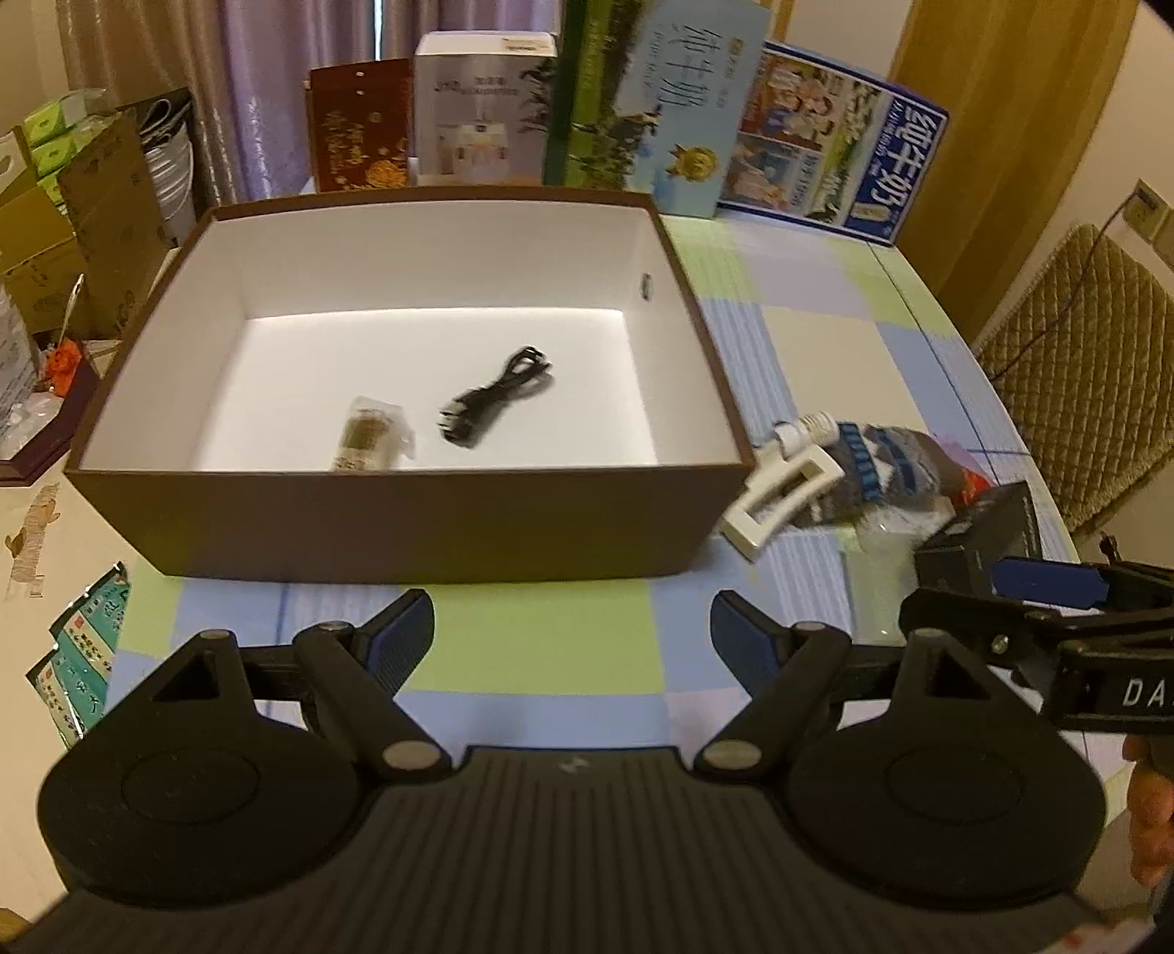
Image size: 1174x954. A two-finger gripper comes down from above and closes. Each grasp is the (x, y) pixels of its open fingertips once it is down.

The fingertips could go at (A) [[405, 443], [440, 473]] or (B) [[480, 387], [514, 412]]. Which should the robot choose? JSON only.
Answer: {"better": "B", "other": "misses"}

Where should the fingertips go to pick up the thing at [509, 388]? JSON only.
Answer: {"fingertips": [[462, 382], [518, 432]]}

